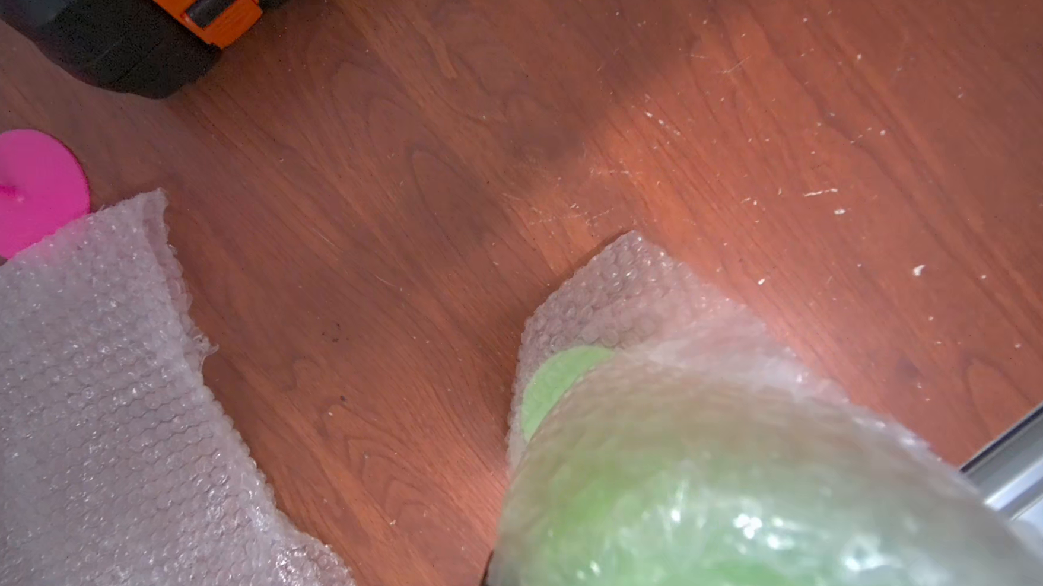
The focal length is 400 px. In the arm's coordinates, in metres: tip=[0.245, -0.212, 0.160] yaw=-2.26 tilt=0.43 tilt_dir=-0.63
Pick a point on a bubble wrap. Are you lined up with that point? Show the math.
Bubble wrap: pixel (135, 561)
Spot straight below the gripper: (529, 410)
Gap right in the picture ≈ -0.247 m
Gap up in the picture ≈ -0.088 m
Picture right, in the arm's axes = (cos(yaw), sin(yaw)) = (cos(-2.26), sin(-2.26)) = (-0.636, -0.772)
Picture up, in the arm's axes = (-sin(yaw), cos(yaw)) = (0.772, -0.636)
Move = gap right · picture right + gap up · picture up = -0.247 · (-0.636, -0.772) + (-0.088) · (0.772, -0.636) = (0.089, 0.247) m
Target = tip + move = (0.245, -0.212) + (0.089, 0.247) = (0.334, 0.035) m
Length of the move = √(0.089² + 0.247²) = 0.263 m
Lined up (within 0.02 m)? 0.263 ≥ 0.02, so no
